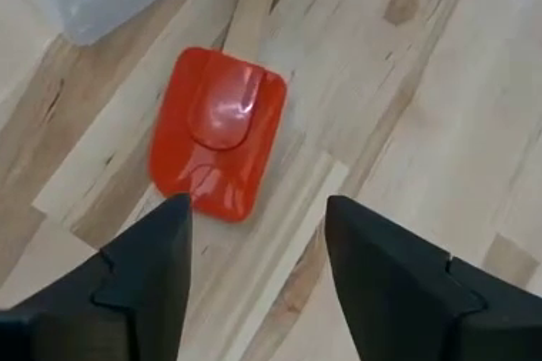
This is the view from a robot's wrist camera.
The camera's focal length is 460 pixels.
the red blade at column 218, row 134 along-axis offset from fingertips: 13.4 centimetres
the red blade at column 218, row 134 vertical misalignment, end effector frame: down: 2.6 centimetres
